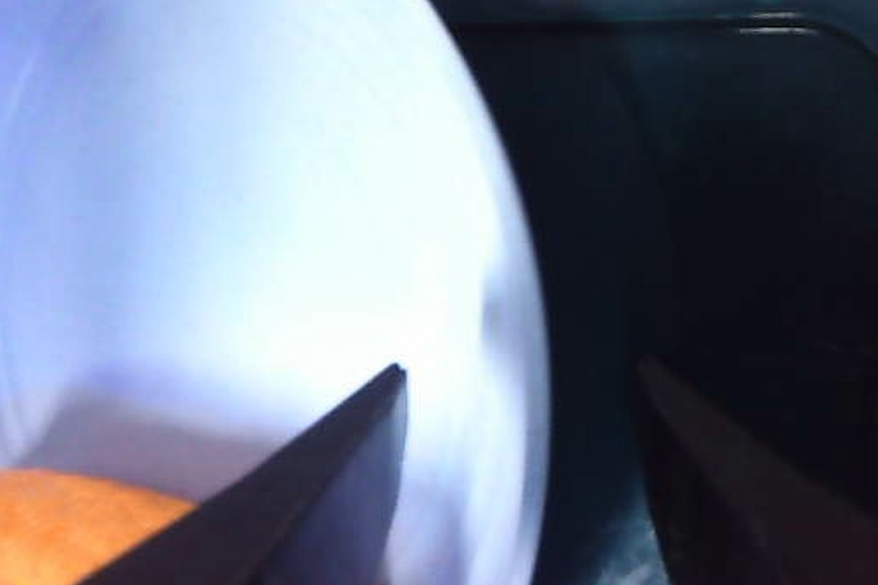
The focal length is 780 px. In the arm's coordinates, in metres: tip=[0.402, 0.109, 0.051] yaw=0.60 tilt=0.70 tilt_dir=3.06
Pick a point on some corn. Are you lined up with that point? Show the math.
Corn: pixel (40, 532)
Spot straight below the gripper: (525, 386)
Error right in the picture ≈ -0.097 m
Error up in the picture ≈ -0.035 m
Picture right, in the arm's axes = (cos(yaw), sin(yaw)) = (cos(0.60), sin(0.60)) = (0.825, 0.565)
Picture up, in the arm's axes = (-sin(yaw), cos(yaw)) = (-0.565, 0.825)
Move = error right × picture right + error up × picture up = -0.097 × (0.825, 0.565) + (-0.035) × (-0.565, 0.825) = (-0.060, -0.084) m
New position = tip + move = (0.402, 0.109) + (-0.060, -0.084) = (0.342, 0.025) m
Length of the move = √((-0.060)² + (-0.084)²) = 0.103 m
Lined up (within 0.02 m)? 0.103 ≥ 0.02, so no
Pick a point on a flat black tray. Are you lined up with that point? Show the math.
Flat black tray: pixel (782, 221)
Spot straight below the gripper: (525, 386)
Error right in the picture ≈ 0.035 m
Error up in the picture ≈ 0.027 m
Picture right, in the arm's axes = (cos(yaw), sin(yaw)) = (cos(0.60), sin(0.60)) = (0.825, 0.565)
Picture up, in the arm's axes = (-sin(yaw), cos(yaw)) = (-0.565, 0.825)
Move = error right × picture right + error up × picture up = 0.035 × (0.825, 0.565) + 0.027 × (-0.565, 0.825) = (0.014, 0.042) m
New position = tip + move = (0.402, 0.109) + (0.014, 0.042) = (0.416, 0.151) m
Length of the move = √(0.014² + 0.042²) = 0.044 m
Lined up (within 0.02 m)? 0.044 ≥ 0.02, so no
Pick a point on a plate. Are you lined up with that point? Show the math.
Plate: pixel (214, 133)
Spot straight below the gripper: (525, 386)
Error right in the picture ≈ -0.085 m
Error up in the picture ≈ 0.046 m
Picture right, in the arm's axes = (cos(yaw), sin(yaw)) = (cos(0.60), sin(0.60)) = (0.825, 0.565)
Picture up, in the arm's axes = (-sin(yaw), cos(yaw)) = (-0.565, 0.825)
Move = error right × picture right + error up × picture up = -0.085 × (0.825, 0.565) + 0.046 × (-0.565, 0.825) = (-0.096, -0.010) m
New position = tip + move = (0.402, 0.109) + (-0.096, -0.010) = (0.306, 0.099) m
Length of the move = √((-0.096)² + (-0.010)²) = 0.097 m
Lined up (within 0.02 m)? 0.097 ≥ 0.02, so no
